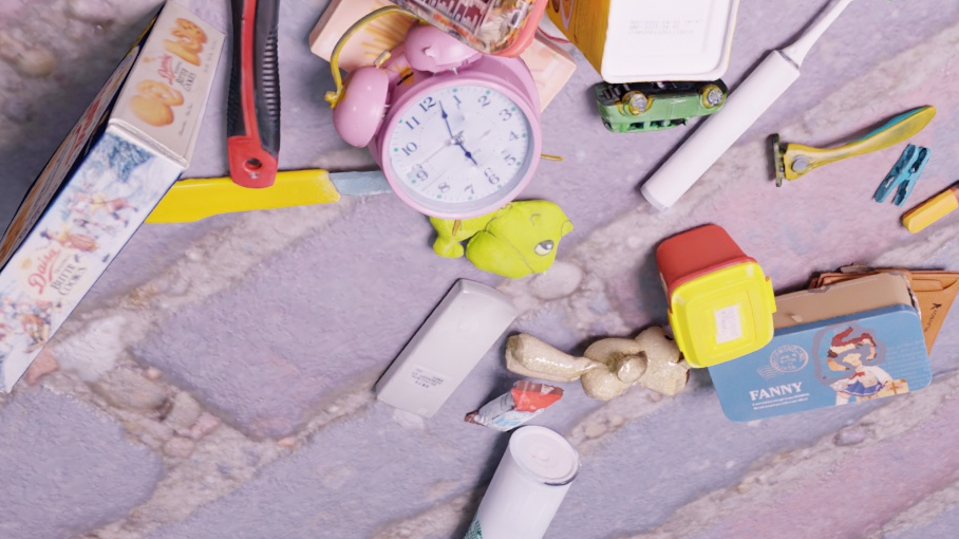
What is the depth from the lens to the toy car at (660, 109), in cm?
67.4
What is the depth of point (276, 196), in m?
0.672
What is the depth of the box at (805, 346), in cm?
80.0
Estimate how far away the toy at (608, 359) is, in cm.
80.4
